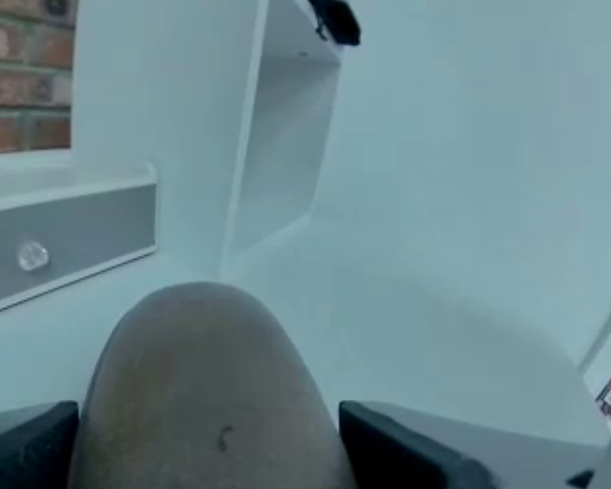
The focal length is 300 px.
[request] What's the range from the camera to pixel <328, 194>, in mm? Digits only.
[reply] 543
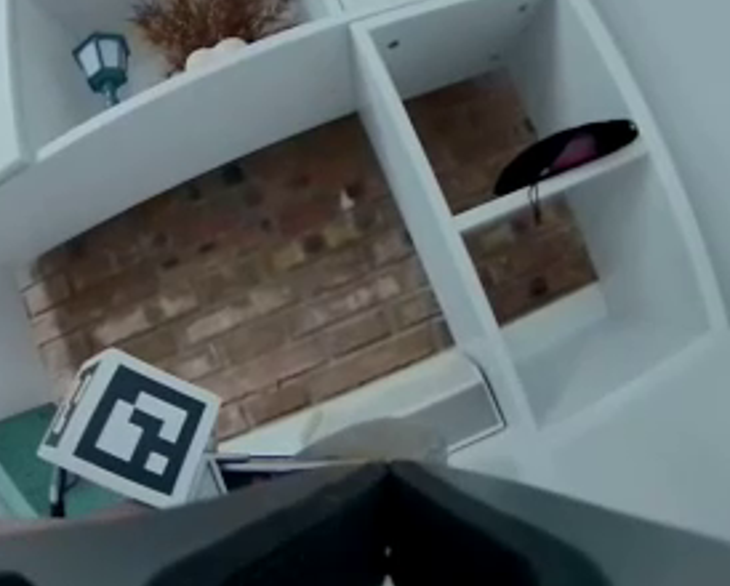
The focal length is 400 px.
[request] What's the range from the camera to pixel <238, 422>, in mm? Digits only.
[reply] 700
